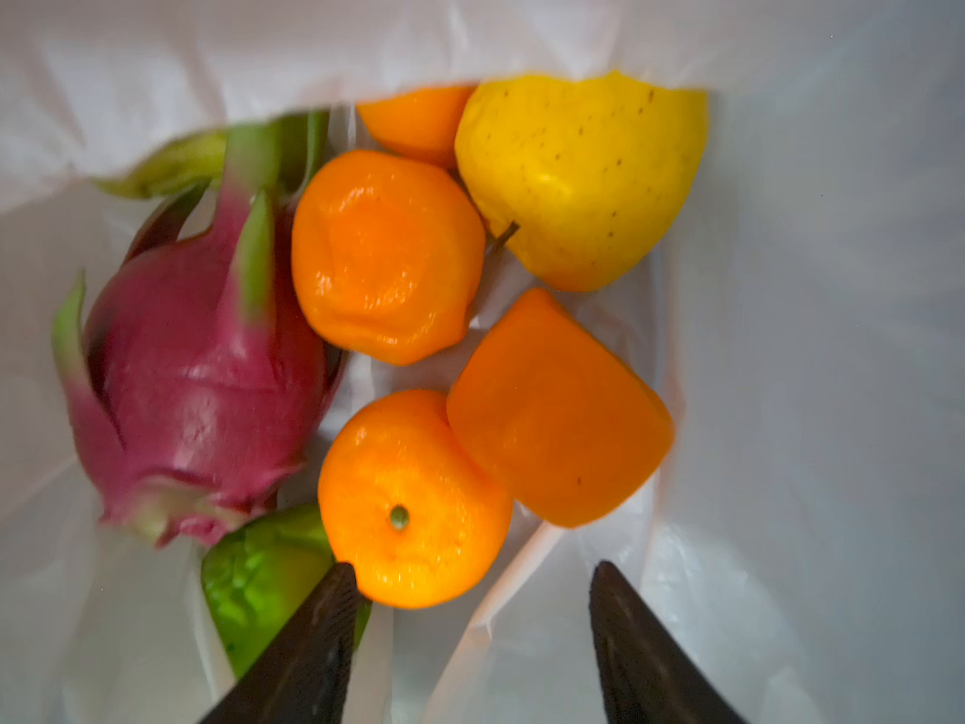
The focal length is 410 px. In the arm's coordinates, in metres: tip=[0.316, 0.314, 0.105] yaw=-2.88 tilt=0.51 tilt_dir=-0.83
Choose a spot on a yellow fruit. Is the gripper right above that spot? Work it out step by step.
Yellow fruit: at (576, 157)
Where the gripper would land: (501, 506)
Offset right in the image ≈ 0.025 m
Offset up in the image ≈ 0.098 m
Image right, in the arm's axes = (cos(yaw), sin(yaw)) = (cos(-2.88), sin(-2.88)) = (-0.966, -0.259)
Image up, in the arm's axes = (-sin(yaw), cos(yaw)) = (0.259, -0.966)
Move = offset right × image right + offset up × image up = 0.025 × (-0.966, -0.259) + 0.098 × (0.259, -0.966) = (0.001, -0.101) m
Goal = tip + move = (0.316, 0.314) + (0.001, -0.101) = (0.317, 0.213) m
Distance to move = √(0.001² + (-0.101)²) = 0.101 m
Lined up (within 0.02 m)? 0.101 ≥ 0.02, so no
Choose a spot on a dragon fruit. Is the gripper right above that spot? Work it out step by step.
Dragon fruit: at (198, 378)
Where the gripper would land: (501, 506)
Offset right in the image ≈ -0.093 m
Offset up in the image ≈ 0.042 m
Image right, in the arm's axes = (cos(yaw), sin(yaw)) = (cos(-2.88), sin(-2.88)) = (-0.966, -0.259)
Image up, in the arm's axes = (-sin(yaw), cos(yaw)) = (0.259, -0.966)
Move = offset right × image right + offset up × image up = -0.093 × (-0.966, -0.259) + 0.042 × (0.259, -0.966) = (0.101, -0.016) m
Goal = tip + move = (0.316, 0.314) + (0.101, -0.016) = (0.417, 0.298) m
Distance to move = √(0.101² + (-0.016)²) = 0.102 m
Lined up (within 0.02 m)? 0.102 ≥ 0.02, so no
